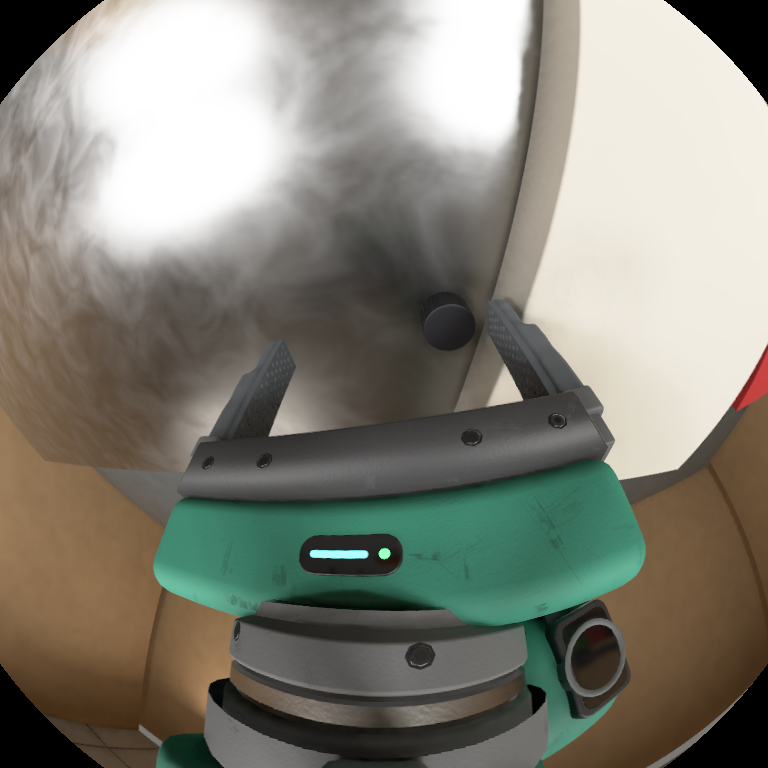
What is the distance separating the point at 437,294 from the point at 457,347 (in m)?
0.034

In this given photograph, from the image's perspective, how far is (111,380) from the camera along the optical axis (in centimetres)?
21.6

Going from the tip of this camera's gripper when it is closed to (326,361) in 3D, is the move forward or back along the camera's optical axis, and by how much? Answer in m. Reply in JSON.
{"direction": "forward", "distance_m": 0.051}

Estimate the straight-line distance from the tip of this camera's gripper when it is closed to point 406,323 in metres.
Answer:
0.037

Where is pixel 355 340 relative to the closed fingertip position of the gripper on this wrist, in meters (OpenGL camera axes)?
(-0.020, 0.003, -0.040)

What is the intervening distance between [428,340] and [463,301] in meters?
0.033

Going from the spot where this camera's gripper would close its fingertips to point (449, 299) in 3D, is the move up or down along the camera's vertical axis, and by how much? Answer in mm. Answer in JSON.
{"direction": "up", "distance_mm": 22}

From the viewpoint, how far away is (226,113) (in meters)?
0.091

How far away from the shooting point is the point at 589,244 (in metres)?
0.100

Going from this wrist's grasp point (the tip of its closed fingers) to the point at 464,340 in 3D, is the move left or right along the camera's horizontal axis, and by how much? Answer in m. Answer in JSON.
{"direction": "right", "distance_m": 0.048}

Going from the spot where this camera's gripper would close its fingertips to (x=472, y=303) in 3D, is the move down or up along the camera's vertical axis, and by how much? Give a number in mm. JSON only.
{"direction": "up", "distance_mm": 25}

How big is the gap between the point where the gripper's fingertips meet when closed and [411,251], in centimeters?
5.2

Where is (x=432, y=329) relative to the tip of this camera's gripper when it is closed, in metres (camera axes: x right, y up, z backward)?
(0.028, 0.005, -0.012)

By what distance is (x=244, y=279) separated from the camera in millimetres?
161

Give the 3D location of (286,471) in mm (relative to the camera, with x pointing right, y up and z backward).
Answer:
(-23, -21, -63)

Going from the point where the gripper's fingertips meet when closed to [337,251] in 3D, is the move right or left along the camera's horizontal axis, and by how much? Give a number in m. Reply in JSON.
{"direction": "left", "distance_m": 0.027}

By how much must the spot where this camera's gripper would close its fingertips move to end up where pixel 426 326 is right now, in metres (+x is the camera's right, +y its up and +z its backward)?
(0.024, 0.007, -0.011)

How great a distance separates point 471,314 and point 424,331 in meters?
0.029

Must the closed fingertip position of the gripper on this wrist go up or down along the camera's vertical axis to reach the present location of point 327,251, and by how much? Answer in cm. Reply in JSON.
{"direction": "up", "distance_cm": 5.0}

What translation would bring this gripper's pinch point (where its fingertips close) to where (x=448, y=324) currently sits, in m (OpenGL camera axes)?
(0.037, 0.008, -0.009)
